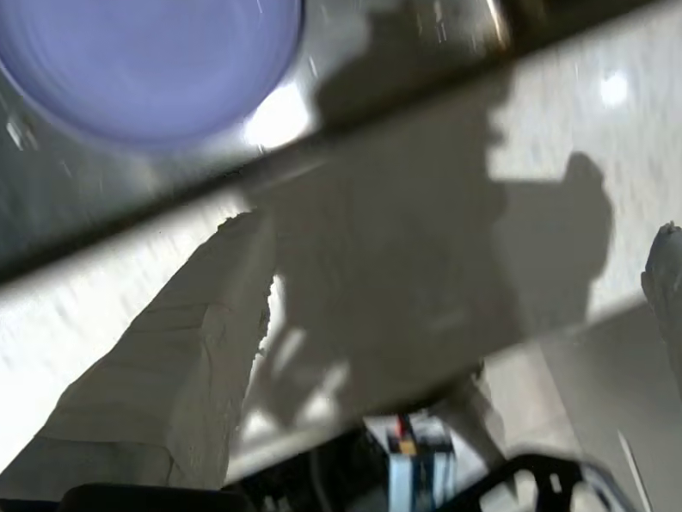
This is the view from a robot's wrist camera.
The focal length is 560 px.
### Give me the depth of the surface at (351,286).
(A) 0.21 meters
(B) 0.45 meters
(A)

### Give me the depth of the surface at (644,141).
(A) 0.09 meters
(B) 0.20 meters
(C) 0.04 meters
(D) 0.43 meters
(B)

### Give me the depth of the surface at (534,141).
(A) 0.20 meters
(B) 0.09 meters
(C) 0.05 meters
(A)

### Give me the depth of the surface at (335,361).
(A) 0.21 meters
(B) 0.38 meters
(A)

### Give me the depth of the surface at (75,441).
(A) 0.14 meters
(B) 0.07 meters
(B)

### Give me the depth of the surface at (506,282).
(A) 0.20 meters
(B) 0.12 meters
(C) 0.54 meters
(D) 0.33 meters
(A)

